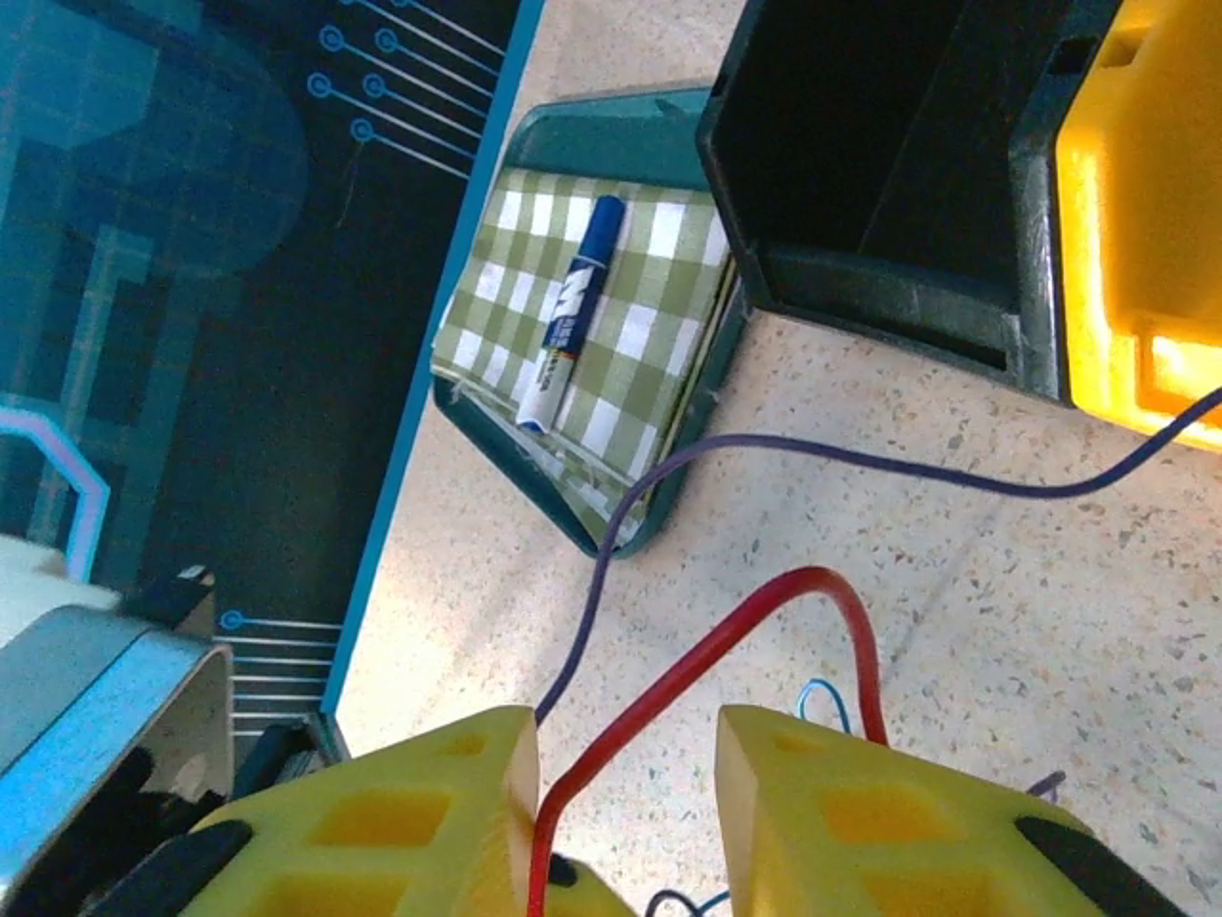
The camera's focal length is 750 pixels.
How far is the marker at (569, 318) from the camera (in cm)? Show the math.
Physical size: about 13.0 cm
Endpoints: (531, 431), (612, 196)
Size in the image = sqrt((612 - 531)^2 + (431 - 196)^2) = 249 px
Depth = focal length * physical size / size in the image = 750 * 13.0 / 249 = 39.2 cm
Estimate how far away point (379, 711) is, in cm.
55.5
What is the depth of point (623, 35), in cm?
45.6
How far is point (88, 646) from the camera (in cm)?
9.3
